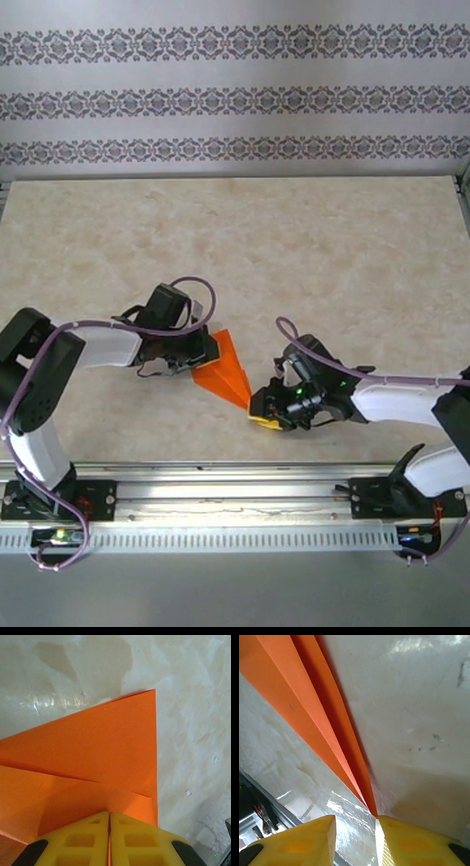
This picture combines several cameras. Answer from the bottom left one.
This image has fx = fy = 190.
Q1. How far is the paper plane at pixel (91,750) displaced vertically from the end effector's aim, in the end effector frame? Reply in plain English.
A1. Moving 3.9 cm up aligns it.

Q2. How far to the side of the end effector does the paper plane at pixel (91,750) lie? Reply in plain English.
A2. Something like 0.7 cm to the left.

